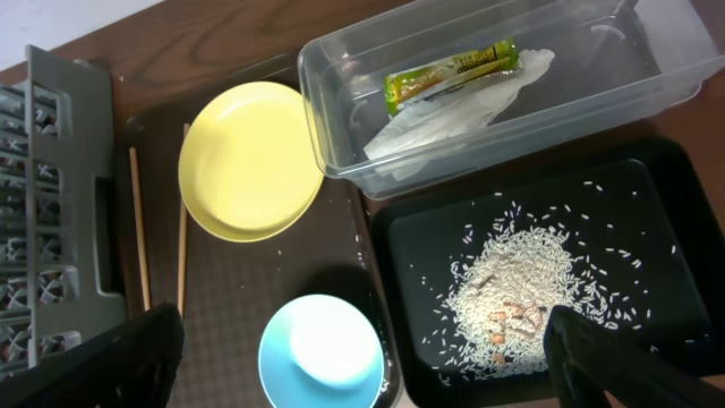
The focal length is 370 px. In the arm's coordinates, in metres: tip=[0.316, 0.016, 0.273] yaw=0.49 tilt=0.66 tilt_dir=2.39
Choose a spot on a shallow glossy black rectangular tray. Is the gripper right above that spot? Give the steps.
Shallow glossy black rectangular tray: at (634, 227)
Spot straight below the gripper: (431, 291)
Gap right in the image ~ 0.183 m
Gap up in the image ~ 0.058 m
Image right, in the arm's axes = (cos(yaw), sin(yaw)) = (cos(0.49), sin(0.49)) = (0.882, 0.471)
Image up, in the arm's axes = (-sin(yaw), cos(yaw)) = (-0.471, 0.882)
Move = gap right * image right + gap up * image up = 0.183 * (0.882, 0.471) + 0.058 * (-0.471, 0.882) = (0.134, 0.137) m
Target = tip + move = (0.316, 0.016) + (0.134, 0.137) = (0.450, 0.153) m
Distance to move = sqrt(0.134**2 + 0.137**2) = 0.192 m
Lined up (within 0.02 m)? 0.192 >= 0.02, so no
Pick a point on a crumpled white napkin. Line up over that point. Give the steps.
Crumpled white napkin: at (454, 113)
Spot straight below the gripper: (431, 291)
Gap right in the image ~ 0.030 m
Gap up in the image ~ 0.169 m
Image right, in the arm's axes = (cos(yaw), sin(yaw)) = (cos(0.49), sin(0.49)) = (0.882, 0.471)
Image up, in the arm's axes = (-sin(yaw), cos(yaw)) = (-0.471, 0.882)
Move = gap right * image right + gap up * image up = 0.030 * (0.882, 0.471) + 0.169 * (-0.471, 0.882) = (-0.053, 0.163) m
Target = tip + move = (0.316, 0.016) + (-0.053, 0.163) = (0.263, 0.179) m
Distance to move = sqrt((-0.053)**2 + 0.163**2) = 0.171 m
Lined up to begin with (within 0.02 m)? 0.171 >= 0.02, so no
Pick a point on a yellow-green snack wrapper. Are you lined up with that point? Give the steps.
Yellow-green snack wrapper: at (450, 69)
Spot straight below the gripper: (431, 291)
Gap right in the image ~ 0.028 m
Gap up in the image ~ 0.216 m
Image right, in the arm's axes = (cos(yaw), sin(yaw)) = (cos(0.49), sin(0.49)) = (0.882, 0.471)
Image up, in the arm's axes = (-sin(yaw), cos(yaw)) = (-0.471, 0.882)
Move = gap right * image right + gap up * image up = 0.028 * (0.882, 0.471) + 0.216 * (-0.471, 0.882) = (-0.077, 0.204) m
Target = tip + move = (0.316, 0.016) + (-0.077, 0.204) = (0.239, 0.220) m
Distance to move = sqrt((-0.077)**2 + 0.204**2) = 0.218 m
Lined up (within 0.02 m)? 0.218 >= 0.02, so no
